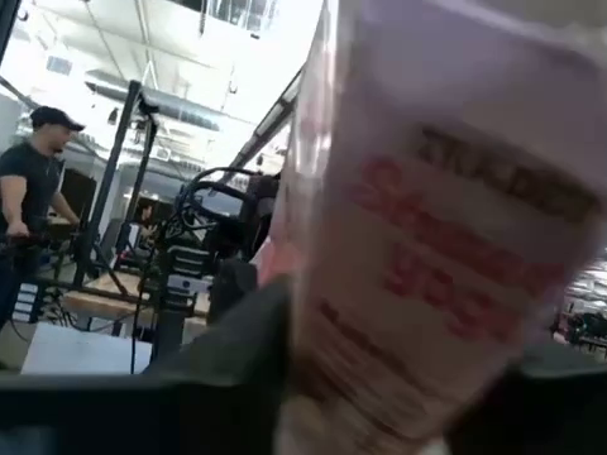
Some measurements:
If you stretched a string from point 340,314 straight to point 223,81, how long would it be? Answer: Measured point to point, point 340,314 and point 223,81 are 4.66m apart.
In this picture, how far from the camera is point 237,95? Answer: From where the picture was taken, point 237,95 is about 4.42m away.
How do point 66,305 and point 175,91 compare, which is closer to the camera? Answer: Out of point 66,305 and point 175,91, closest to the camera is point 66,305.
Tell me how far it is between point 82,92 and point 175,91. Answer: Measured point to point, point 82,92 and point 175,91 are 0.97m apart.
